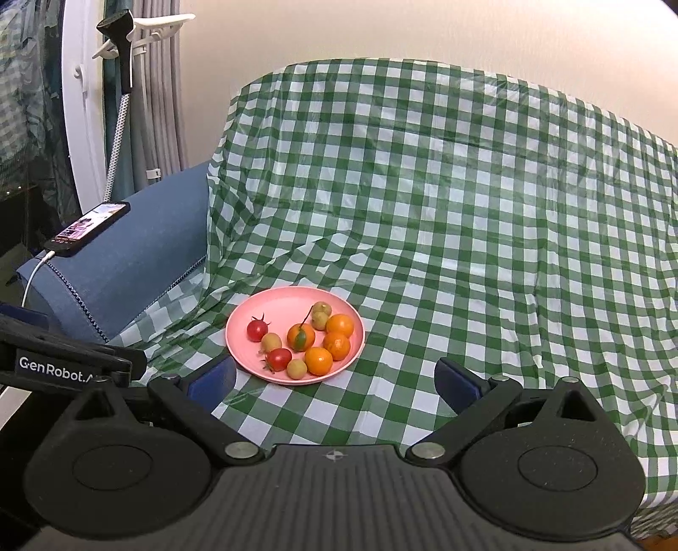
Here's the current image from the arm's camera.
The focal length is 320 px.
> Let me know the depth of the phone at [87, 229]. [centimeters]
Depth: 35.9 cm.
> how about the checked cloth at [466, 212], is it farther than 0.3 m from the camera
yes
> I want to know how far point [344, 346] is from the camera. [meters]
The depth is 0.413 m.
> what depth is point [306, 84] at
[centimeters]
I'd estimate 69.2 cm.
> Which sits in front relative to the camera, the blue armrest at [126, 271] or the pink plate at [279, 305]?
Going with the blue armrest.
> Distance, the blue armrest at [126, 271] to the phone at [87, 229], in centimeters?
Straight line: 9.6 cm.
